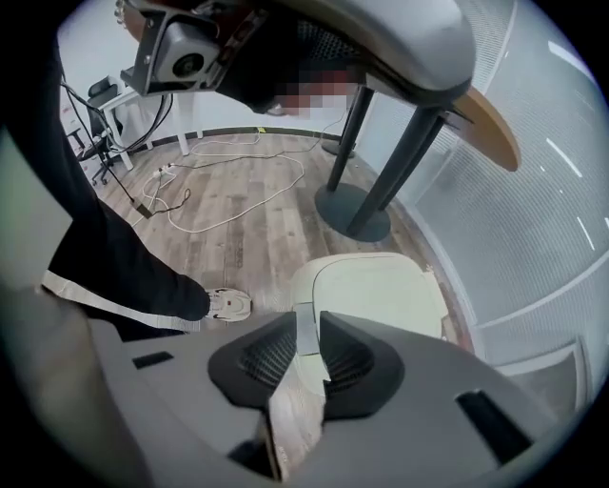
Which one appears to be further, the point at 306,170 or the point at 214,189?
the point at 306,170

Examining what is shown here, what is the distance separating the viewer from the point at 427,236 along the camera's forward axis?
0.932 metres

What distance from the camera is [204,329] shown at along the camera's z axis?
424mm

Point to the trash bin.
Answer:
(376, 292)

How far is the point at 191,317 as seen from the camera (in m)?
0.340

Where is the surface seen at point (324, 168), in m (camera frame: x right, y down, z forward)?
(0.140, -0.625, 1.126)

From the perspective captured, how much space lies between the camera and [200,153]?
973 millimetres

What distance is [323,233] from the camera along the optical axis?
2.490 feet

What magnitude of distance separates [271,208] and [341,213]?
1.353 feet

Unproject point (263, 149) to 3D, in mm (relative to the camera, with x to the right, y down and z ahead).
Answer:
(-397, -840, 1132)

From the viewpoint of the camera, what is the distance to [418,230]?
0.971 metres

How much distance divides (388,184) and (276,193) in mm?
623

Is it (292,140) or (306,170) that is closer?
(306,170)

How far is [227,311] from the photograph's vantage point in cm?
43.9

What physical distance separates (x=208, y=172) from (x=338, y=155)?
2.928ft

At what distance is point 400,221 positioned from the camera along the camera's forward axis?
0.970 meters

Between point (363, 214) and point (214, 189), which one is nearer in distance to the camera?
point (363, 214)

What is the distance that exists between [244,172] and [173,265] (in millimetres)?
740
